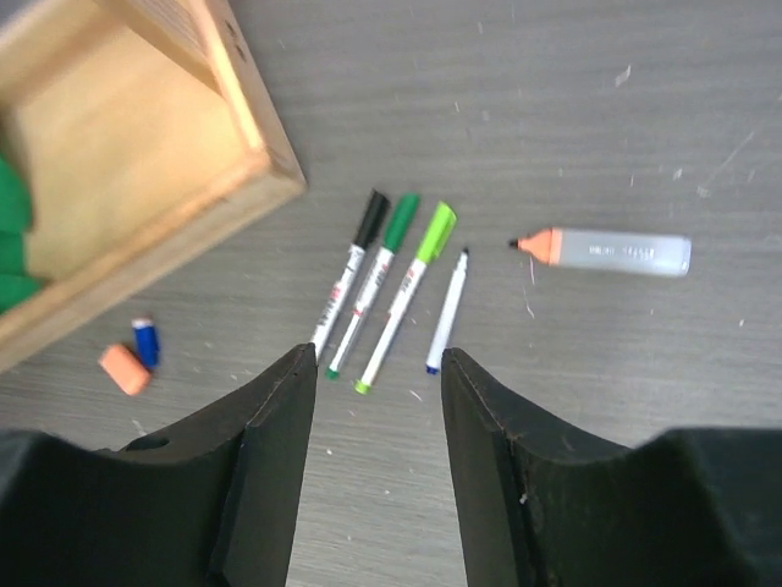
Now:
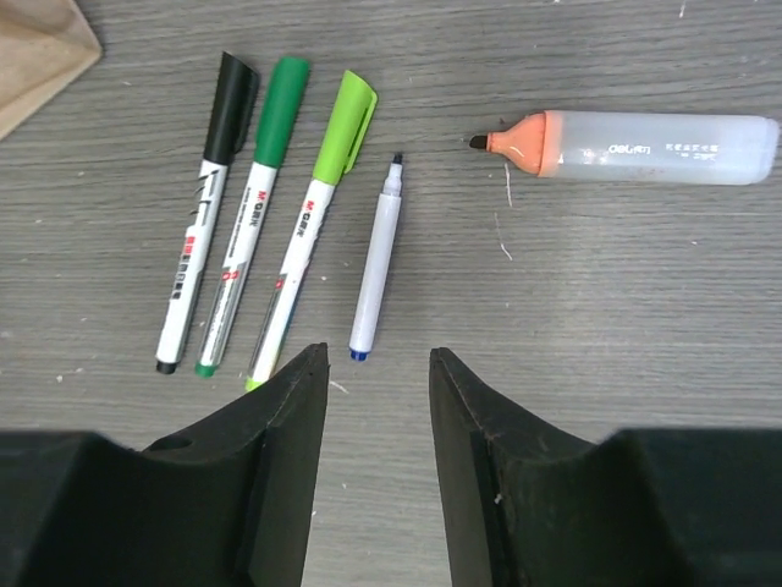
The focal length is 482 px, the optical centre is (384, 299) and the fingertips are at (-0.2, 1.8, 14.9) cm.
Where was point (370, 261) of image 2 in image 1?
[443, 310]
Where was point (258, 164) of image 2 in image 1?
[384, 249]
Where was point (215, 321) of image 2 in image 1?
[342, 344]
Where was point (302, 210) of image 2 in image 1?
[406, 275]
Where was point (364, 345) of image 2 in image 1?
[436, 365]
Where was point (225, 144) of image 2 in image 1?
[366, 238]
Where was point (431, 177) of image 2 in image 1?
[485, 264]
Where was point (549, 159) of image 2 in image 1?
[554, 254]
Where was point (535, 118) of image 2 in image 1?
[546, 230]
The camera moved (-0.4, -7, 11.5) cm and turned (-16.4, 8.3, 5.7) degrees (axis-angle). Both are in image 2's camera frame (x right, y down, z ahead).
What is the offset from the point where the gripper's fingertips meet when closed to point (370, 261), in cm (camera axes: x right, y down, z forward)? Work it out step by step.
In image 1: (443, 310)
Lens distortion: small
With the camera's turn undone = (443, 310) rotated by (16.4, -8.3, -5.7) degrees = (367, 167)
Parallax in y = 167 - 261 = -94 px
Pixels from centre = 167 - 299 = -132 px
Depth = (focal length × move down - pixels from centre × move ahead) / parallax = (482 × (-7) - (-132) × 11.5) / (-94) = (-3374 - (-1518)) / (-94) = -1856 / (-94) = 19.7 cm
Right of the camera = (x - centre x) × depth / focal length = (370 - 384) × 19.7 / 482 = -0.6 cm
Down from the camera = (y - centre y) × depth / focal length = (261 - 299) × 19.7 / 482 = -1.6 cm
From the fingertips = (right, down, depth) - fingertips = (-0.6, -1.6, 19.7) - (-0.2, 1.8, 14.9) = (-0.4, -3.4, 4.8) cm
Between the fingers? no
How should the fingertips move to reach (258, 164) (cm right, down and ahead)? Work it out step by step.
In image 1: (384, 249)
Lens distortion: small
With the camera's turn undone = (384, 249) rotated by (16.4, -8.3, -5.7) degrees = (298, 104)
Parallax in y = 104 - 164 = -60 px
Pixels from centre = 104 - 299 = -195 px
Depth = (focal length × move down - pixels from centre × move ahead) / parallax = (482 × (-7) - (-195) × 11.5) / (-60) = (-3374 - (-2242.5)) / (-60) = -1131.5 / (-60) = 18.9 cm
Right of the camera = (x - centre x) × depth / focal length = (258 - 384) × 18.9 / 482 = -4.9 cm
Down from the camera = (y - centre y) × depth / focal length = (164 - 299) × 18.9 / 482 = -5.3 cm
From the fingertips = (right, down, depth) - fingertips = (-4.9, -5.3, 18.9) - (-0.2, 1.8, 14.9) = (-4.7, -7.1, 4.0) cm
Between the fingers? no
